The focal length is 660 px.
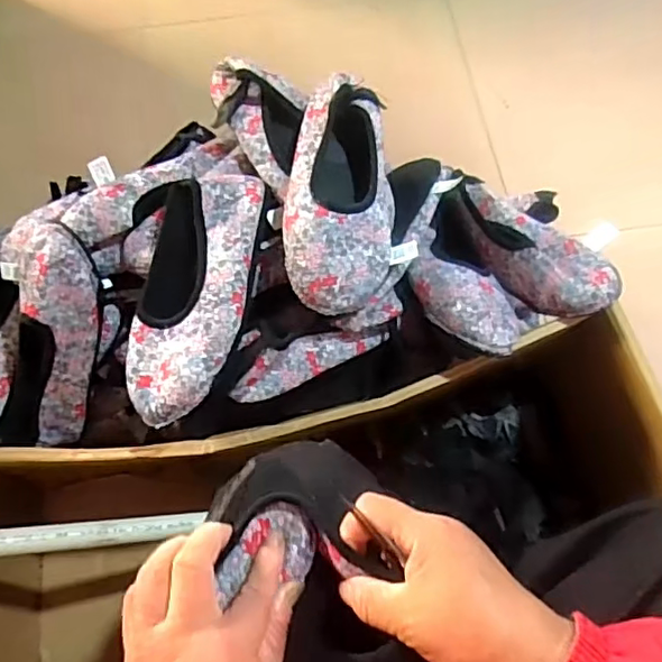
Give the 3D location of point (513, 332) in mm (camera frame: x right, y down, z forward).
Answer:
(172, 2, 620)

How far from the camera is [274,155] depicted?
662 mm

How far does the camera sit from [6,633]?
76.0 cm

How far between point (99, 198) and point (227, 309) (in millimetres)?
204

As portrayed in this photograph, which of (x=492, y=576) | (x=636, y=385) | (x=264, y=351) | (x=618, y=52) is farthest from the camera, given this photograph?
(x=618, y=52)

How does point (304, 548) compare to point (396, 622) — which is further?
point (304, 548)

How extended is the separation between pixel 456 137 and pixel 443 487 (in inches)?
26.12

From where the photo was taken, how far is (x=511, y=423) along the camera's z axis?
0.808 meters

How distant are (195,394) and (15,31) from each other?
1.079m

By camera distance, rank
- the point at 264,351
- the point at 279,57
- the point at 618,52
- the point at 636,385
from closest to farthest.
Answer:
the point at 264,351, the point at 636,385, the point at 279,57, the point at 618,52

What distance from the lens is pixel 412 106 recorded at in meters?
1.207

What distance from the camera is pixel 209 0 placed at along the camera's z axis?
1379 mm

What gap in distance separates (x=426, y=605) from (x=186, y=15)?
1.335m

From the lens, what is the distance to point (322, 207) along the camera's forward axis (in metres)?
0.587

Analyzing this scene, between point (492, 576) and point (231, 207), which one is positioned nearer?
point (492, 576)

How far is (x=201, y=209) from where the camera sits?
63.6 cm

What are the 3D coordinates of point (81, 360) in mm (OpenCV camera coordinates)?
(-256, 31, 674)

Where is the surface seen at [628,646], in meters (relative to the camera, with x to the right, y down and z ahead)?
(0.144, 0.153, 0.319)

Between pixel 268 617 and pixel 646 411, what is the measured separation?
17.39 inches

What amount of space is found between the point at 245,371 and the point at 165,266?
0.438ft

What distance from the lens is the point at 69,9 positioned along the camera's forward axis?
1.319 metres

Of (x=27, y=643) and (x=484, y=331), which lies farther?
(x=27, y=643)

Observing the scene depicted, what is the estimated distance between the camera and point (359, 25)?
1.319 meters
